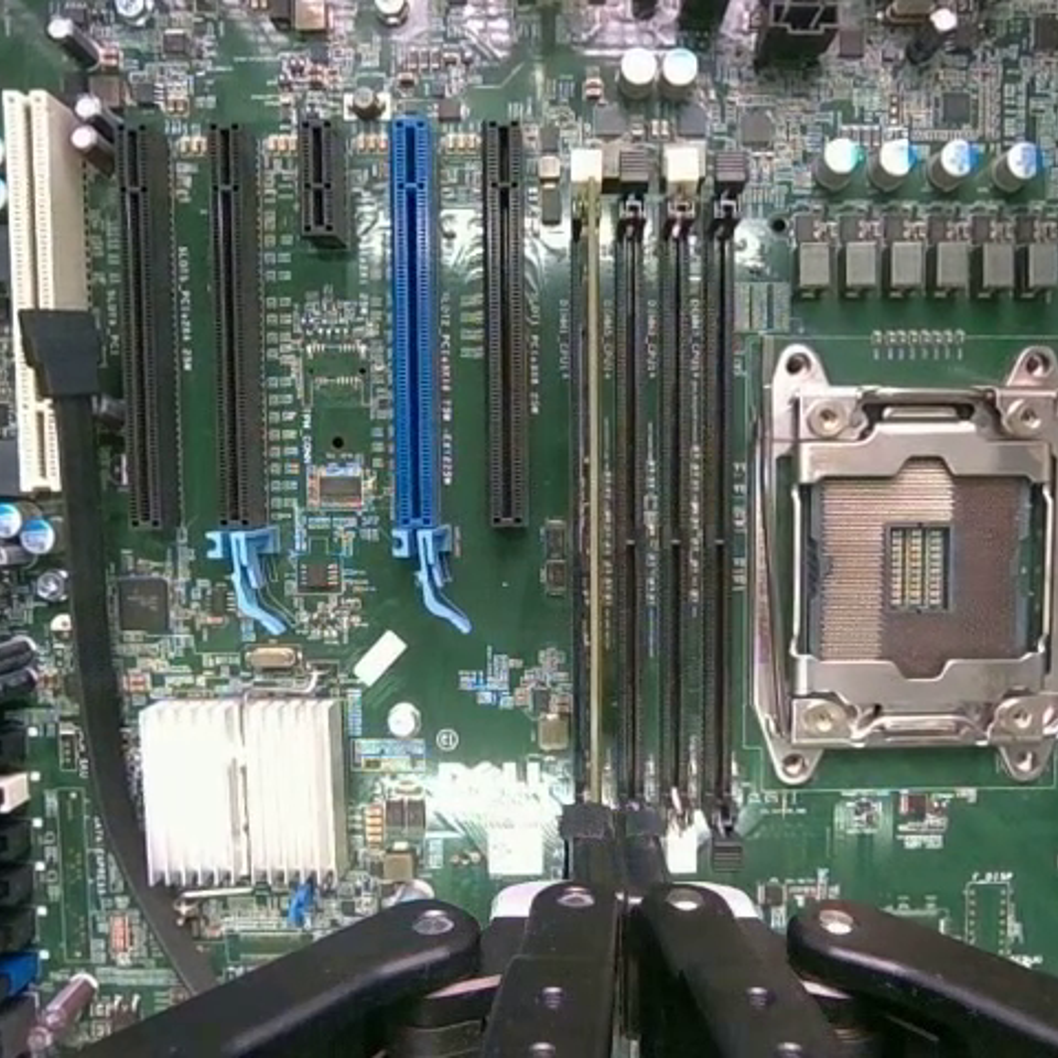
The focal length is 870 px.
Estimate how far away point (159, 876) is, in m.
0.20
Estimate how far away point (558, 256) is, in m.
0.20
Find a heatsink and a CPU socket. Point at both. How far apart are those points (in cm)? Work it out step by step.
Heatsink: pixel (243, 772), depth ≈ 19.9 cm
CPU socket: pixel (913, 556), depth ≈ 20.3 cm
Difference across the image ≈ 16.3 cm
Depth difference = 20.3 - 19.9 = 0.4 cm
Distance = sqrt(difference across the image^2 + depth difference^2) = sqrt(16.3^2 + 0.4^2) = 16.3 cm
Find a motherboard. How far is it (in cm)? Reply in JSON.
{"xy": [468, 479], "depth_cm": 20.4}
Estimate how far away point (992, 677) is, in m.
0.20
